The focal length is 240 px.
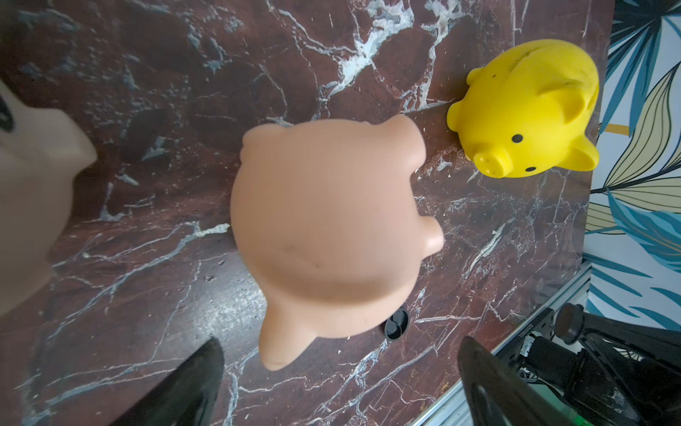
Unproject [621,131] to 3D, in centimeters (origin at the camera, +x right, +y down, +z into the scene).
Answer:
(58.2, -15.6, 48.9)

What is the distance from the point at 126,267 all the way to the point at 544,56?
1.092 feet

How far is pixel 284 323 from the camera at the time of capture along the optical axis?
109mm

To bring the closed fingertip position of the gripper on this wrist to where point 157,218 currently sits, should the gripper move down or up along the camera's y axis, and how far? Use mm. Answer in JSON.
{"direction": "up", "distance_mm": 47}

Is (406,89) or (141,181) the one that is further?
(406,89)

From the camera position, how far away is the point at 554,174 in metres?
0.407

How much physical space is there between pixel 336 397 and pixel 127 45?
1.002 feet

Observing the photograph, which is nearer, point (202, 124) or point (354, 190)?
point (354, 190)

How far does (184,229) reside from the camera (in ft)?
0.509

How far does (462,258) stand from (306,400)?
0.238m

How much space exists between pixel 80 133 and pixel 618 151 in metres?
0.812

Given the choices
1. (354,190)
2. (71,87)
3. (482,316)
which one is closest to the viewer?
(354,190)

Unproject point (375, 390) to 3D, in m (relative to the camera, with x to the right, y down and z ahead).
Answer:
(0.041, 0.188, 0.269)

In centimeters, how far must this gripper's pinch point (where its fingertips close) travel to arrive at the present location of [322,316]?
1.5

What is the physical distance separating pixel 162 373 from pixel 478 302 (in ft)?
1.226

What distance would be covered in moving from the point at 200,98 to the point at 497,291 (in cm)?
44.1

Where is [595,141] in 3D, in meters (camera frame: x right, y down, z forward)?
(0.521, -0.136, 0.483)

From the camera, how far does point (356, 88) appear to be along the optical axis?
20.0cm

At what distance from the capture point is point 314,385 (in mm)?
226

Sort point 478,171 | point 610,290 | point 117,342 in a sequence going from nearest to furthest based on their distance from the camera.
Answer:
point 117,342 → point 478,171 → point 610,290

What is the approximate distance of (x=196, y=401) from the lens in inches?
3.14

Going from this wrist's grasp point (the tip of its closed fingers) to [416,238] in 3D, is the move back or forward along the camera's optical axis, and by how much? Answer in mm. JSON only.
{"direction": "forward", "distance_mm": 20}

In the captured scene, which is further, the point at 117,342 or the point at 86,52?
the point at 117,342

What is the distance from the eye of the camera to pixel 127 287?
0.145 m

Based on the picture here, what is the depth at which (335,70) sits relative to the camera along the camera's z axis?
188mm

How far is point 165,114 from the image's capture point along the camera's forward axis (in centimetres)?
14.1

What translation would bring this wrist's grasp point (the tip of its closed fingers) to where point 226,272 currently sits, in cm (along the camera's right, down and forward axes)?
(-8.1, -1.0, 7.7)
